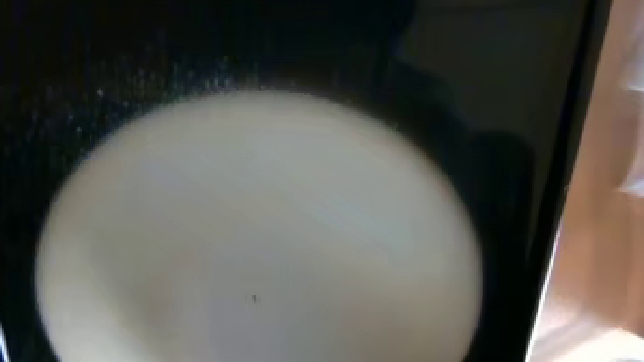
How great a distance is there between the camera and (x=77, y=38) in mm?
64

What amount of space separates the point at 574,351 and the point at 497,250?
0.632m

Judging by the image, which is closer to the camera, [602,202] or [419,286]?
[419,286]

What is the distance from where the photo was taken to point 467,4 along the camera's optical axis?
0.066 meters

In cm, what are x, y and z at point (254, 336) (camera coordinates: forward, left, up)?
(7.7, 0.9, -2.0)

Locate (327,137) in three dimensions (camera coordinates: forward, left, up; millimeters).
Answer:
(70, 0, 5)

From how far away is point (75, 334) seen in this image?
7.5 centimetres

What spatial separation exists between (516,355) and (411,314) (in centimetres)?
1.7

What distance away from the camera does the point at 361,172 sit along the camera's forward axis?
0.071 m

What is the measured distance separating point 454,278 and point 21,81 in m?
0.056

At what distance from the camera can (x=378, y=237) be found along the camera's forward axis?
7.4 centimetres

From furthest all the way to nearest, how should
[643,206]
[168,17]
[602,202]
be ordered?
[643,206] > [602,202] > [168,17]

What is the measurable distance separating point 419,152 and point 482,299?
0.022 metres

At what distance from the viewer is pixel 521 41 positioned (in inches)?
2.67

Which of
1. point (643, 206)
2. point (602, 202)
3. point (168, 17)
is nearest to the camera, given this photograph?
point (168, 17)

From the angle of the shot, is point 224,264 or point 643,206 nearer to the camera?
point 224,264

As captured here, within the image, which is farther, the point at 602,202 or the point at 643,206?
the point at 643,206

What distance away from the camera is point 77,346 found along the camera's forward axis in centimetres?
7.6

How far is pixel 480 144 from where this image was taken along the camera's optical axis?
0.071 m

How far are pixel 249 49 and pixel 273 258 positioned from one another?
0.025 metres

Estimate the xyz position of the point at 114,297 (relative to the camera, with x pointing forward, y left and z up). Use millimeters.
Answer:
(74, 26, -15)

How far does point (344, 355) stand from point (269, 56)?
1.54 inches

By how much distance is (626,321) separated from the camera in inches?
32.03
